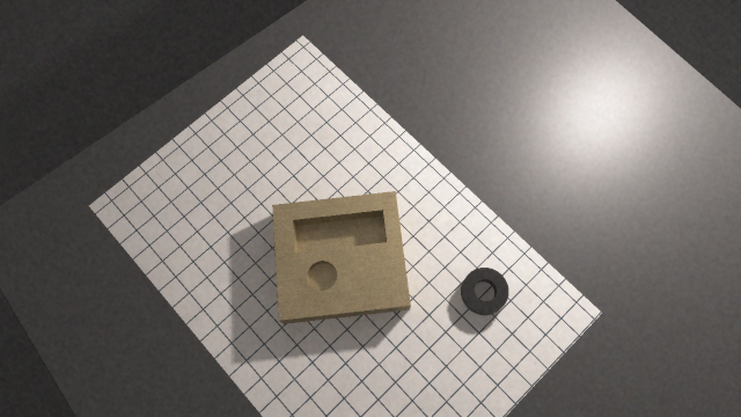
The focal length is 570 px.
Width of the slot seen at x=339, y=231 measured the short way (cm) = 5.0 cm
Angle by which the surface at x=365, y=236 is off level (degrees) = 0°
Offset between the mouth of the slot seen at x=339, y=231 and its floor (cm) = 3.0 cm
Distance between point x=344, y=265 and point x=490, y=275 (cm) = 21.2 cm
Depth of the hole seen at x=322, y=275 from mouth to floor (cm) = 1.6 cm
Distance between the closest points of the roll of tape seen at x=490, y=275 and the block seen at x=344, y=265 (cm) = 7.7 cm
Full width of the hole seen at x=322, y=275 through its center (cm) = 4.3 cm
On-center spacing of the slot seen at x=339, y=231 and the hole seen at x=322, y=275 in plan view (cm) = 7.0 cm
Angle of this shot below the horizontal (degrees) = 71°
